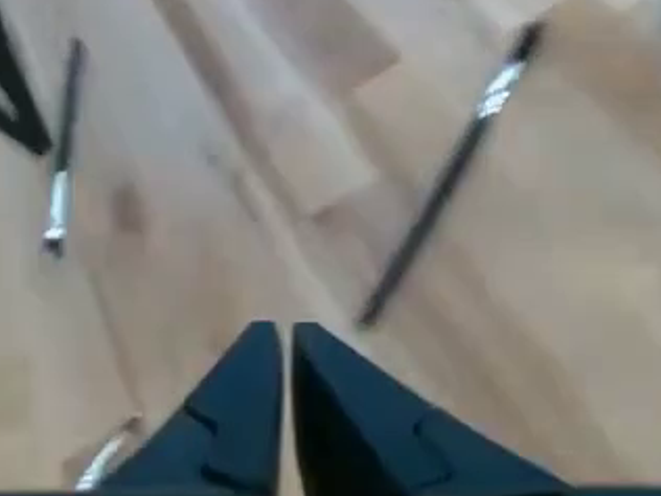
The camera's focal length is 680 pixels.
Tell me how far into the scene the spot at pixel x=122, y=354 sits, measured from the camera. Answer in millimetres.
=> 286 millimetres.
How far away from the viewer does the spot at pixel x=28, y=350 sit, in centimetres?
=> 29.8 centimetres.
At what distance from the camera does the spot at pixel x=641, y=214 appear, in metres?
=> 0.264 metres.
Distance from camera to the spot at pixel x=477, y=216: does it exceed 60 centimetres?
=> No.
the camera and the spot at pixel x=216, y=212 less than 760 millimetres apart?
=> Yes.
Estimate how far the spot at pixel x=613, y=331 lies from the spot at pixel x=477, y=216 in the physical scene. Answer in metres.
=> 0.064 metres.
